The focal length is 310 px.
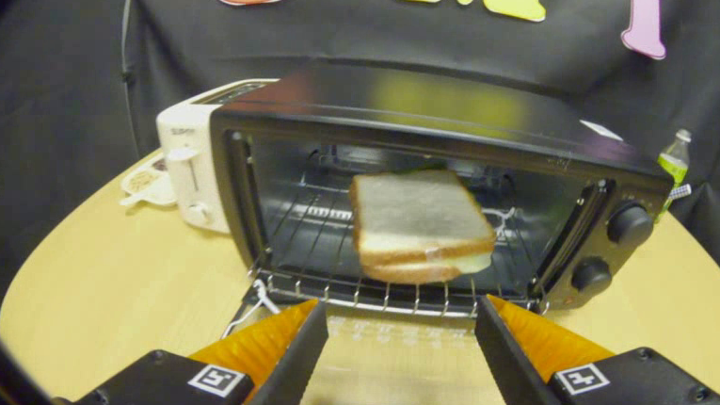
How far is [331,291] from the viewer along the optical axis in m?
0.228

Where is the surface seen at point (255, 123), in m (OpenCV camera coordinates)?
(-0.061, -0.051, 0.165)

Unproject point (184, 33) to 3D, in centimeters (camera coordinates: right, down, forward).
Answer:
(-44.4, -45.1, 54.3)

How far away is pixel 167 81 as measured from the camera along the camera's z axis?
23.95 inches

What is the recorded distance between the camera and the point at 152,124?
670 mm

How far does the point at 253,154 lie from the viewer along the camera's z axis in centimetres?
19.5

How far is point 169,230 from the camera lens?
0.329 metres

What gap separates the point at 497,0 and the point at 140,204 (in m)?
0.770

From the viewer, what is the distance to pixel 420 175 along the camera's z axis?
0.889ft

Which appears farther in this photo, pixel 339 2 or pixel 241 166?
pixel 339 2

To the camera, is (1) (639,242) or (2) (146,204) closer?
(1) (639,242)

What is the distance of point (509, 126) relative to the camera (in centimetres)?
16.8

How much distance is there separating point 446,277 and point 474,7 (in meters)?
0.604

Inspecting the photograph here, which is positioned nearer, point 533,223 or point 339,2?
point 533,223

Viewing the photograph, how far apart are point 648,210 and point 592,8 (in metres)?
0.652

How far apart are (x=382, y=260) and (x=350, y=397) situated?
0.390 ft

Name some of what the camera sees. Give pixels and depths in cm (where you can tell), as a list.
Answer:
- wire rack (321, 258)
- white-bread sandwich (419, 225): 21.0 cm
- white pop-up toaster (194, 169): 27.7 cm
- black toaster oven (444, 154): 15.5 cm

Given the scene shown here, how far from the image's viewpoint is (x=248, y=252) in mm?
235
